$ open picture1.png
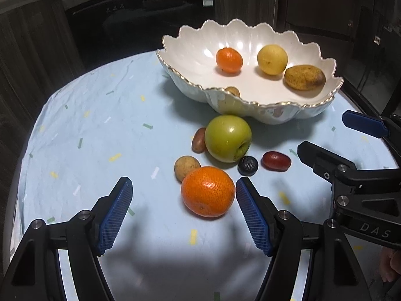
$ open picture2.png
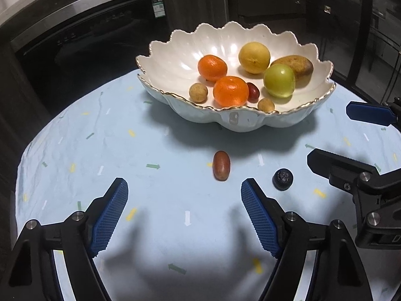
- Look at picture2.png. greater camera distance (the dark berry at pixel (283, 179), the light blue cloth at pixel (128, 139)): The light blue cloth
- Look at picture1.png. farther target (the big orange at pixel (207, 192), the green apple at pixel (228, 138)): The green apple
